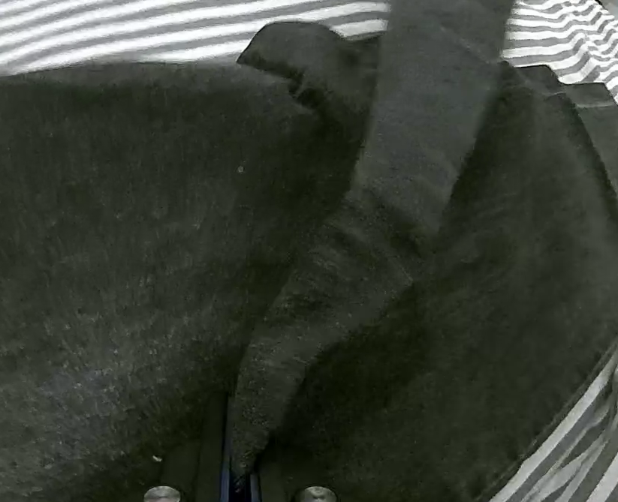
Q: how far away is the spot at column 459, row 367 from the camera in this shot
(Unit: cm) No need to be exact.
A: It's about 15cm away.
Q: Please estimate how far the spot at column 96, row 171 lies from the spot at column 573, row 420. (Unit: cm) No need to be exact.
A: It comes to 21cm.
Q: Ranking the spot at column 96, row 171 and the spot at column 179, row 55 by distance from the camera, which comes out farther?
A: That would be the spot at column 179, row 55.
Q: i need the depth for the spot at column 174, row 428
(Unit: cm) No need to be exact.
A: It's 12cm away.
